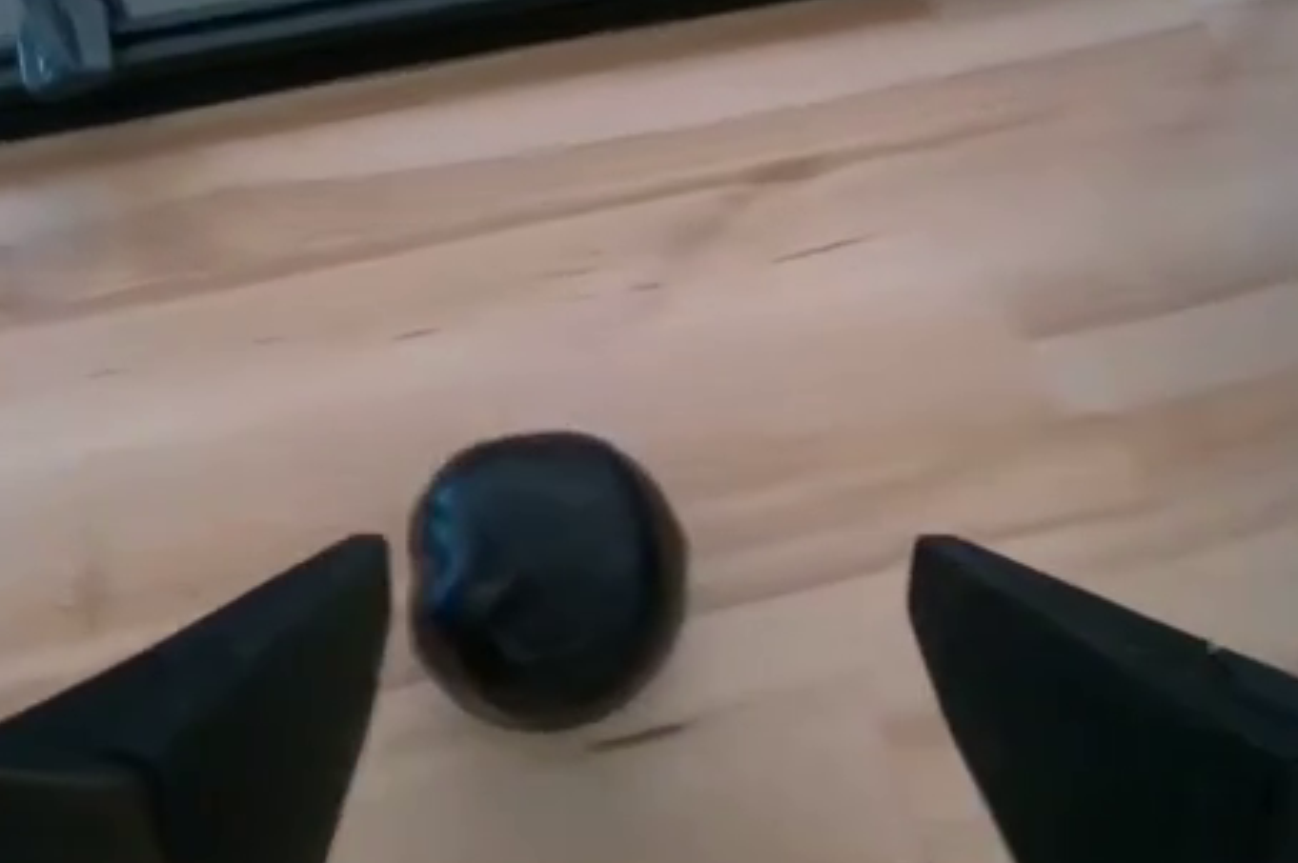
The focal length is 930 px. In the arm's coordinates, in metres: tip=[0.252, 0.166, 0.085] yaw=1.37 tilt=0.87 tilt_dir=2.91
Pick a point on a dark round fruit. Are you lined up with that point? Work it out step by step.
Dark round fruit: at (544, 581)
Where the gripper would land if it went straight down: (619, 714)
Error right in the image ≈ -0.014 m
Error up in the image ≈ 0.020 m
Image right, in the arm's axes = (cos(yaw), sin(yaw)) = (cos(1.37), sin(1.37)) = (0.199, 0.980)
Image up, in the arm's axes = (-sin(yaw), cos(yaw)) = (-0.980, 0.199)
Move = error right · image right + error up · image up = -0.014 · (0.199, 0.980) + 0.020 · (-0.980, 0.199) = (-0.022, -0.010) m
Goal = tip + move = (0.252, 0.166) + (-0.022, -0.010) = (0.230, 0.156) m
Distance to move = √((-0.022)² + (-0.010)²) = 0.024 m
Lined up (within 0.02 m)? 0.024 ≥ 0.02, so no
